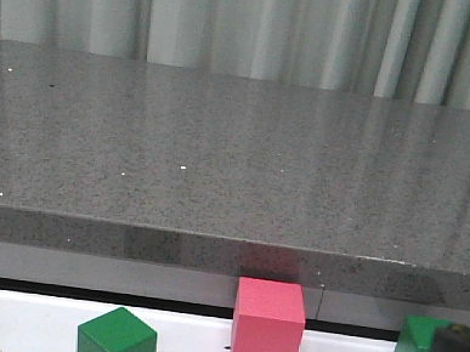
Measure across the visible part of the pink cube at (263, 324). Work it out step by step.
Real size ≈ 6.1 cm
Edges: (233, 321), (303, 330)
Size in pixels = √((303 − 233)² + (330 − 321)²) = 71 px
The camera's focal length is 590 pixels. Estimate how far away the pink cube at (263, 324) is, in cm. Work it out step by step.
Depth = focal length × real size / size in pixels = 590 × 6.1 / 71 = 50.7 cm
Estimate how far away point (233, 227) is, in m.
0.585
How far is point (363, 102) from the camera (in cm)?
107.6
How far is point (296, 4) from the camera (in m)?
1.096
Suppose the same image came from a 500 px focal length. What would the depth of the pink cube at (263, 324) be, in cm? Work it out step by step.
Depth = focal length × real size / size in pixels = 500 × 6.1 / 71 = 43.0 cm
